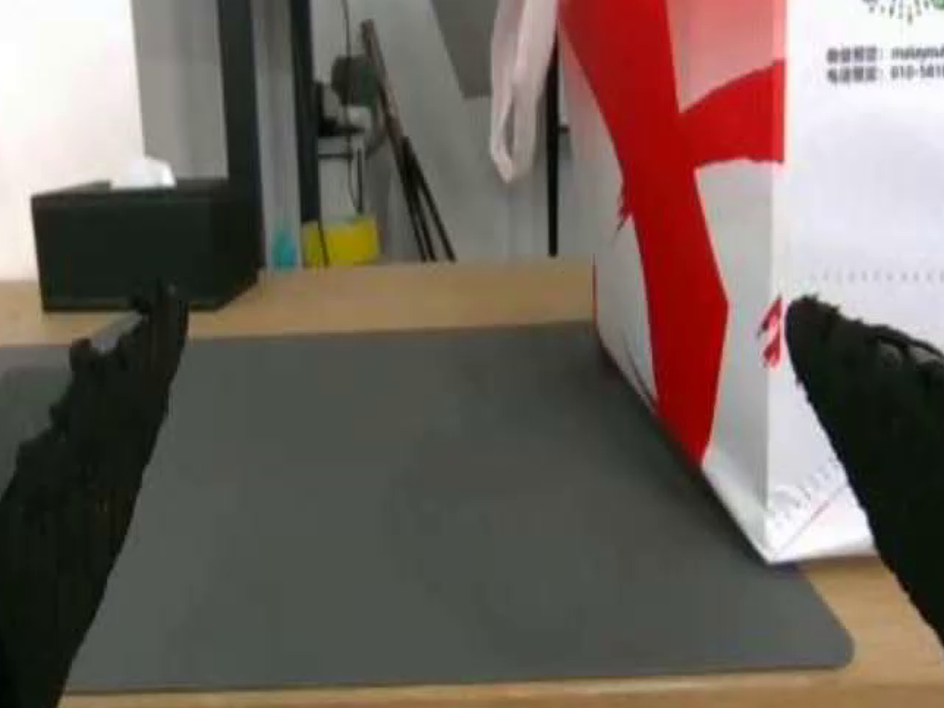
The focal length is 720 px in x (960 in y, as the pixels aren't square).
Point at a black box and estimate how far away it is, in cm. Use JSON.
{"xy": [109, 244], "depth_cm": 71.8}
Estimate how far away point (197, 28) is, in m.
1.022
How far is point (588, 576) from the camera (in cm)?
30.9
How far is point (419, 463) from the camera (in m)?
0.407
